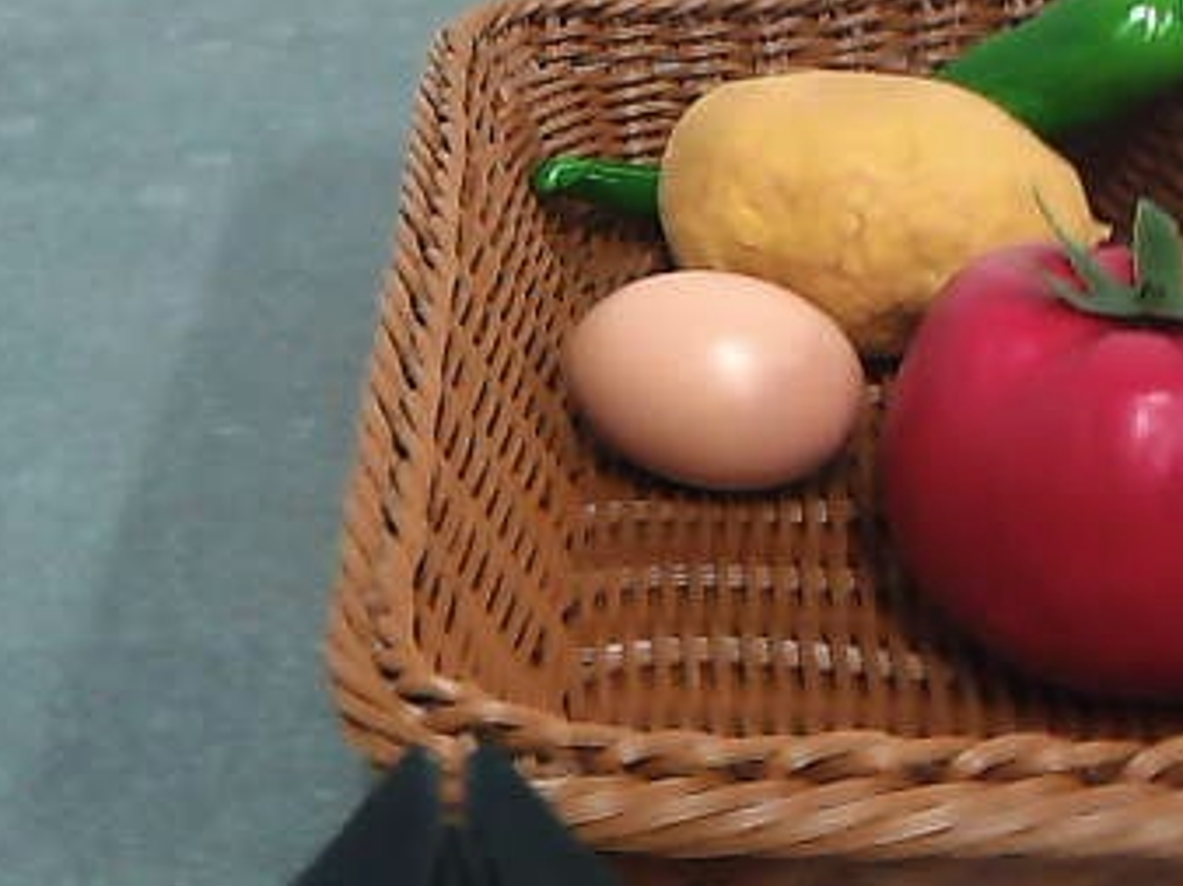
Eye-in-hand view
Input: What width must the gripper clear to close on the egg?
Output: 5.8 cm
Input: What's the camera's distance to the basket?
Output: 26.8 cm
